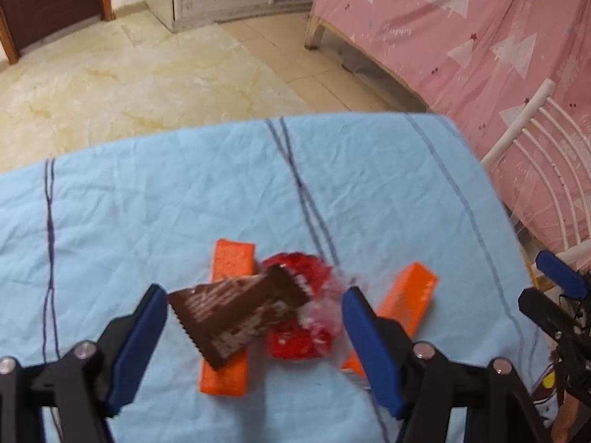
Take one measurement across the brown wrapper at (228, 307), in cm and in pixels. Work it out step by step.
True size ≈ 6.0 cm
Edges: (188, 335), (283, 269)
Size in the image = sqrt((283 - 188)^2 + (335 - 269)^2) = 116 px
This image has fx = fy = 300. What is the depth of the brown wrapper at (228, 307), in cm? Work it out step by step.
Depth = focal length * true size / size in the image = 300 * 6.0 / 116 = 15.5 cm
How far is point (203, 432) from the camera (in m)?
0.143
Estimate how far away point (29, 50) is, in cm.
149.3
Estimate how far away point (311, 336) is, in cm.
15.4
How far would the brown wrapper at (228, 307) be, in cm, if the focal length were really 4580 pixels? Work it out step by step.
Depth = focal length * true size / size in the image = 4580 * 6.0 / 116 = 236.9 cm
